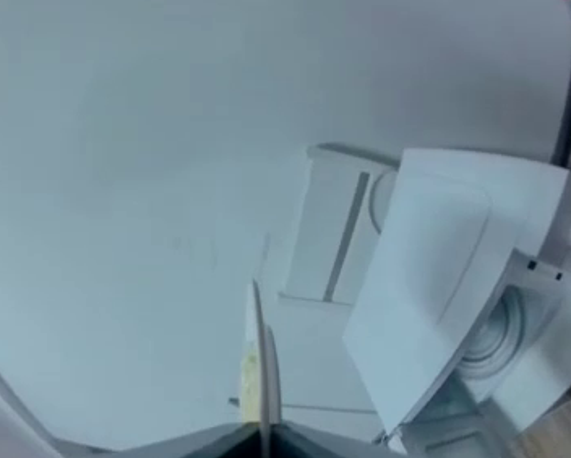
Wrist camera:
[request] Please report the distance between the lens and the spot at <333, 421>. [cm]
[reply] ~86.7 centimeters.
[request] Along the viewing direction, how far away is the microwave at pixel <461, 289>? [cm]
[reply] ~26.6 centimeters.
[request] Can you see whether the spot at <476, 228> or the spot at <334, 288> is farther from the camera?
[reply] The spot at <334, 288>.
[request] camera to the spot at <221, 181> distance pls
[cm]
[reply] ~49.3 centimeters.
